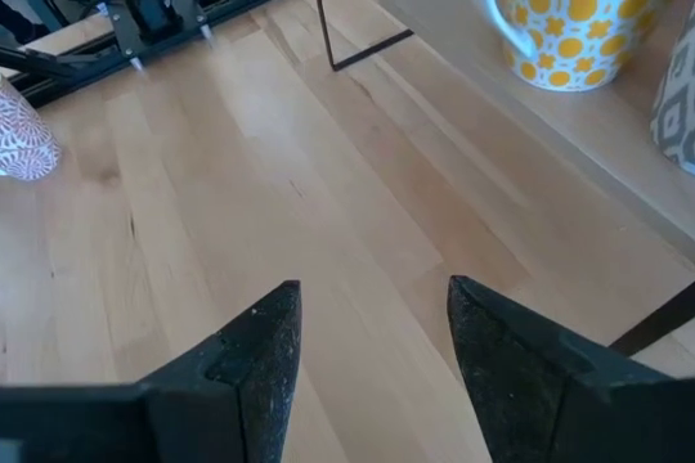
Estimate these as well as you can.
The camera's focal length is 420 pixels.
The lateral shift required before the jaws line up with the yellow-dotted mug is 102 mm right.
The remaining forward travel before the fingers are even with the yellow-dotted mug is 117 mm.
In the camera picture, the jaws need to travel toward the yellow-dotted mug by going up.
